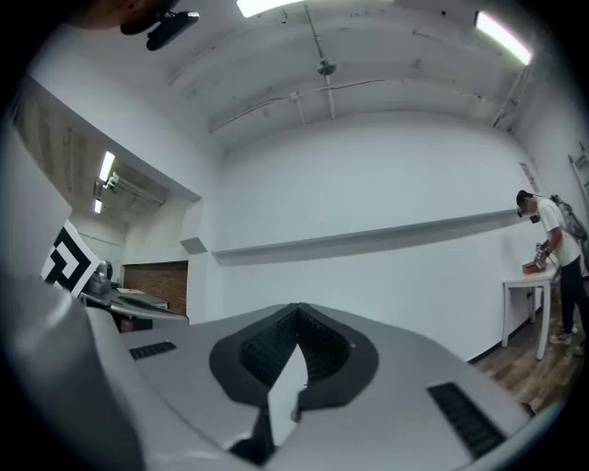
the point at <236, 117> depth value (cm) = 151
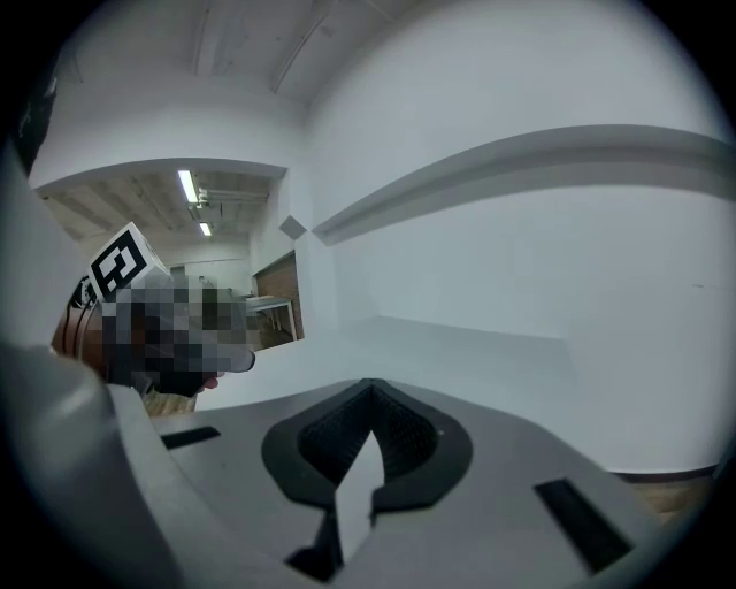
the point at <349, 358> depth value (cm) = 62
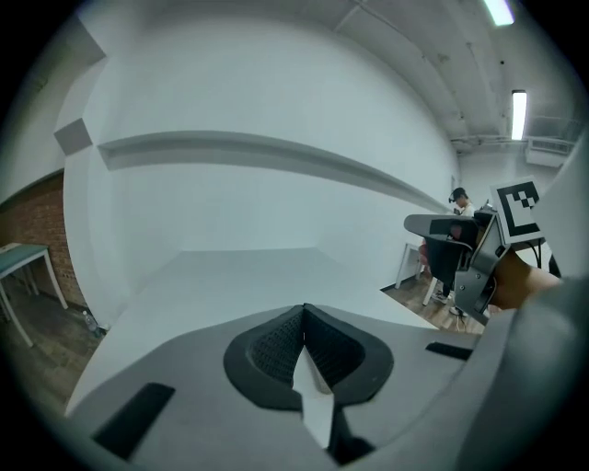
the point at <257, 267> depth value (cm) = 75
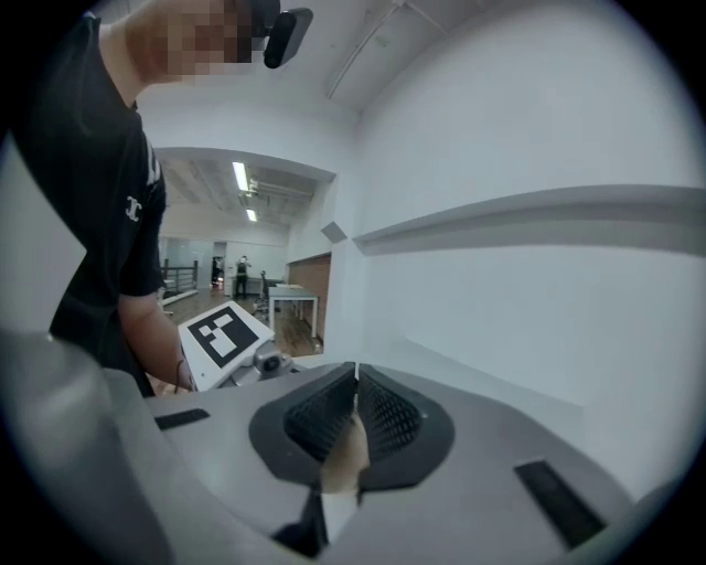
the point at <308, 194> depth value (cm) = 333
